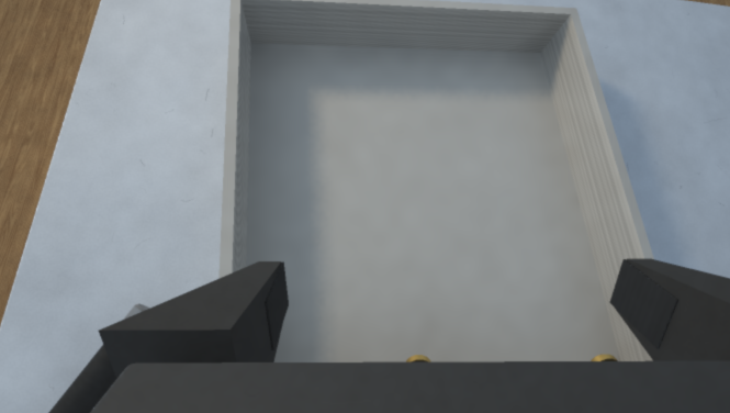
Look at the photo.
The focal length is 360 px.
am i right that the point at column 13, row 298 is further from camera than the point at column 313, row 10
No.
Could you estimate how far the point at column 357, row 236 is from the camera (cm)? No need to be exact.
18 cm.
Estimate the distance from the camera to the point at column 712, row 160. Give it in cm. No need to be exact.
23 cm.
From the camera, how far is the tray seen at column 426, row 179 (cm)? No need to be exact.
20 cm.
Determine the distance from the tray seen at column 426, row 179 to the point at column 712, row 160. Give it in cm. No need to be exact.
19 cm.
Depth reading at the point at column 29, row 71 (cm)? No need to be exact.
110 cm.
